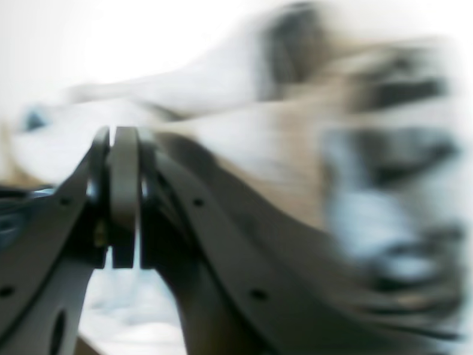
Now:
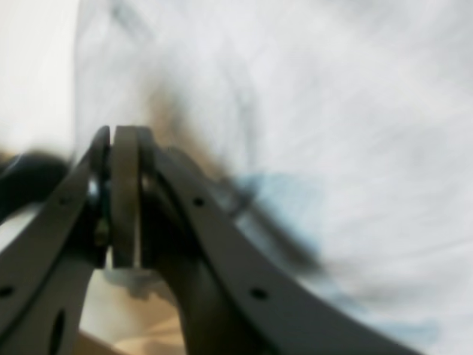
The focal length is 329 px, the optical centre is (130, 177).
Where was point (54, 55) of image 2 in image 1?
[60, 124]
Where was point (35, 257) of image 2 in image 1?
on the gripper
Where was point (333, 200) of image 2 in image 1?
hidden
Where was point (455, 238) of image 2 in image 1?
hidden
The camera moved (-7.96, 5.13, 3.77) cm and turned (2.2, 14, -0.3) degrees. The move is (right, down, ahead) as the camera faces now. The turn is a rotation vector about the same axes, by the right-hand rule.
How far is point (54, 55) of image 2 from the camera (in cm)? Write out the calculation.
Match in image 1: (60, 124)
Lens distortion: small
Corrected for the turn = (60, 124) rotated by (-2.2, -14, 0.3) degrees = (-30, 132)
Parallax in x = -30 - 54 = -84 px
Pixels from centre = -30 - 130 = -160 px
Depth = (focal length · move right - pixels from centre · move ahead) / parallax = (329 · (-7.96) - (-160) · 3.77) / (-84) = (-2618.84 - (-603.2)) / (-84) = -2015.64 / (-84) = 24.0 cm
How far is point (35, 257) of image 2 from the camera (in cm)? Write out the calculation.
Match in image 1: it moves with the camera, so can't triangulate
Depth ≈ 6.7 cm
